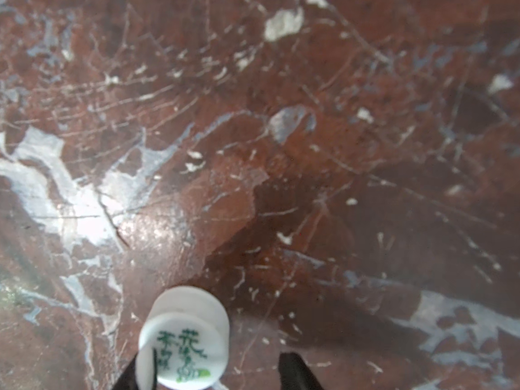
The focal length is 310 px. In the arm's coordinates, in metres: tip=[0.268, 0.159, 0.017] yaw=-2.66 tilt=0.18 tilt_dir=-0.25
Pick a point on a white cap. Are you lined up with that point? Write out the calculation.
White cap: pixel (183, 347)
Where the gripper would land: (217, 363)
Error right in the image ≈ -0.010 m
Error up in the image ≈ 0.005 m
Image right, in the arm's axes = (cos(yaw), sin(yaw)) = (cos(-2.66), sin(-2.66)) = (-0.886, -0.463)
Image up, in the arm's axes = (-sin(yaw), cos(yaw)) = (0.463, -0.886)
Move = error right × image right + error up × image up = -0.010 × (-0.886, -0.463) + 0.005 × (0.463, -0.886) = (0.011, 0.000) m
New position = tip + move = (0.268, 0.159) + (0.011, 0.000) = (0.279, 0.159) m
Length of the move = √(0.011² + 0.000²) = 0.011 m
Lined up (within 0.02 m)? 0.011 < 0.02, so yes
